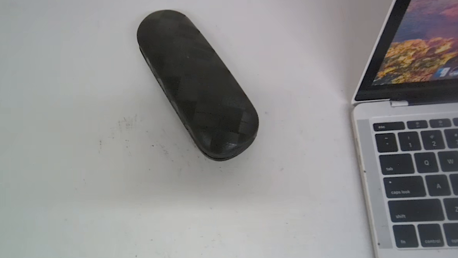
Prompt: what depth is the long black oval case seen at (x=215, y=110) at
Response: Relative to the camera, the long black oval case seen at (x=215, y=110) sits at a depth of 22.6 cm.

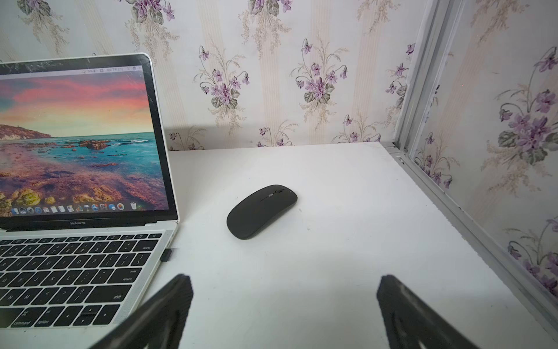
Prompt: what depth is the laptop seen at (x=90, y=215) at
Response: Relative to the camera, the laptop seen at (x=90, y=215) sits at a depth of 28.6 cm.

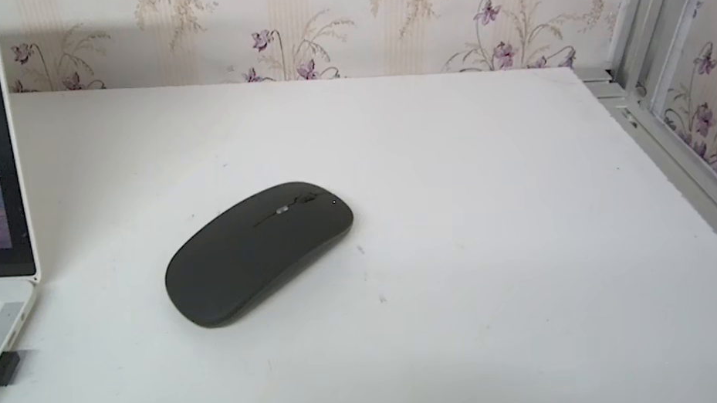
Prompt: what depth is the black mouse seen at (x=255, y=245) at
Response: Relative to the camera, the black mouse seen at (x=255, y=245) sits at a depth of 28.4 cm.

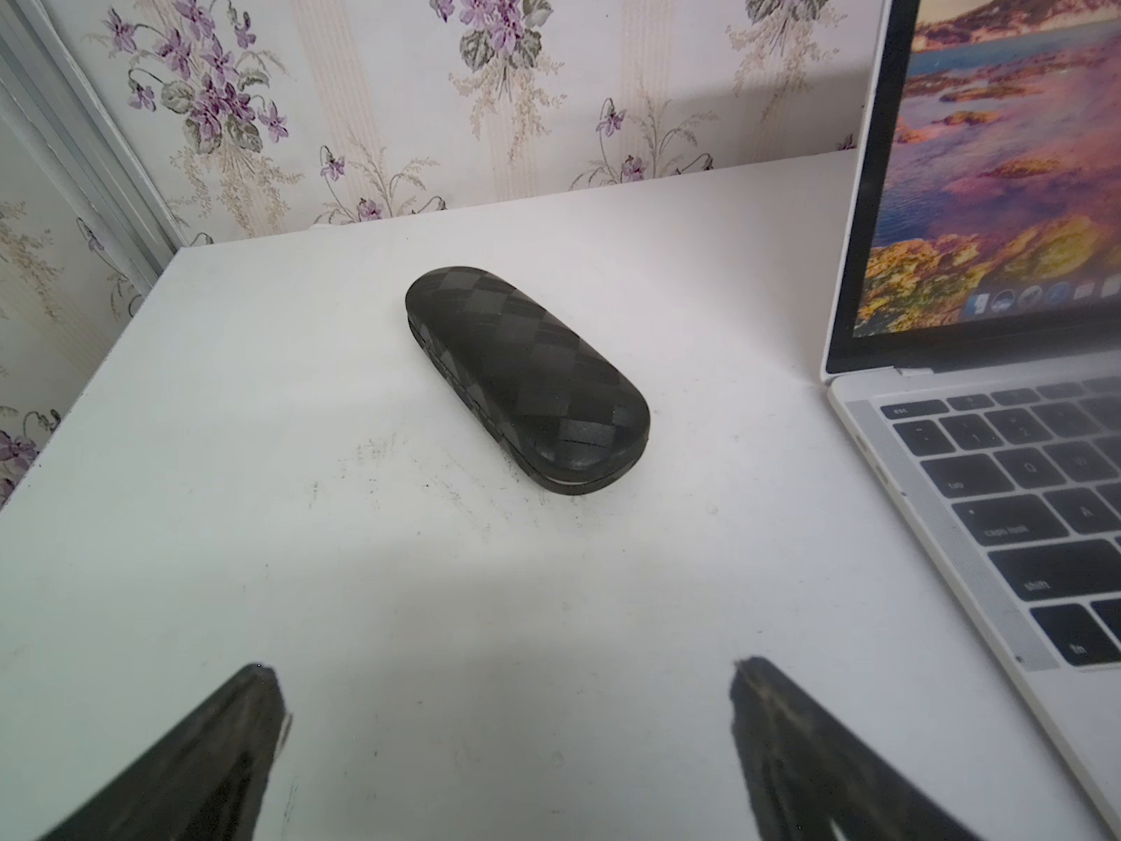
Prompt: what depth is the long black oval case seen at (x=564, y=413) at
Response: Relative to the camera, the long black oval case seen at (x=564, y=413) sits at a depth of 19.3 cm.

